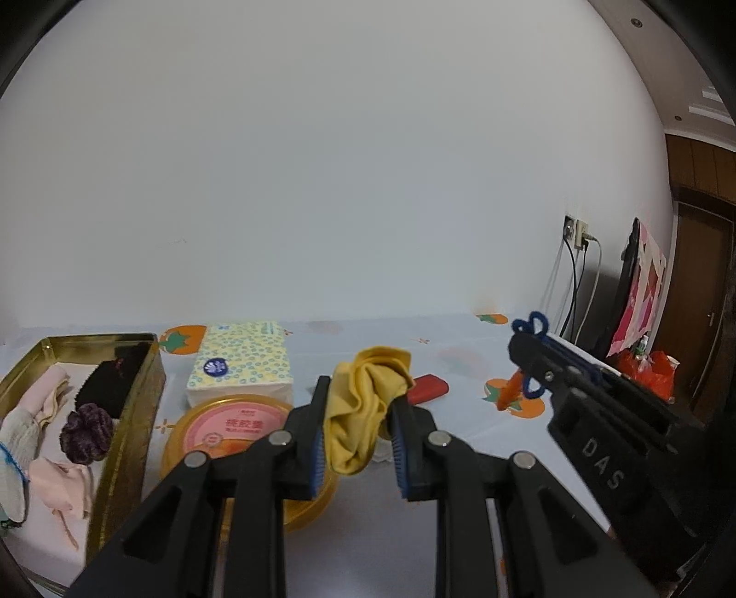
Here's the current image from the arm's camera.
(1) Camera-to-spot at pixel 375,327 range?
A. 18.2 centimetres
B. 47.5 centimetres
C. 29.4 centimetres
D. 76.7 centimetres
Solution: B.
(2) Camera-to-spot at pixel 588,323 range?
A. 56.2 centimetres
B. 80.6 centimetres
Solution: B.
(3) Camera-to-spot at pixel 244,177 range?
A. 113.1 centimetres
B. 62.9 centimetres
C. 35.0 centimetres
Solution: C.
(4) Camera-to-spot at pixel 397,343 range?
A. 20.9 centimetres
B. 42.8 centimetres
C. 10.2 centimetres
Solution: B.
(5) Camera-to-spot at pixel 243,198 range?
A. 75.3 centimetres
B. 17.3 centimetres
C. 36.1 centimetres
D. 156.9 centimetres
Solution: C.
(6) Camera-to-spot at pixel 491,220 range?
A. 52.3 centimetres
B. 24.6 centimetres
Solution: A.
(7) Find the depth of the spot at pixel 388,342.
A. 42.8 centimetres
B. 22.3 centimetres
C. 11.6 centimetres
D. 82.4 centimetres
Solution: A.
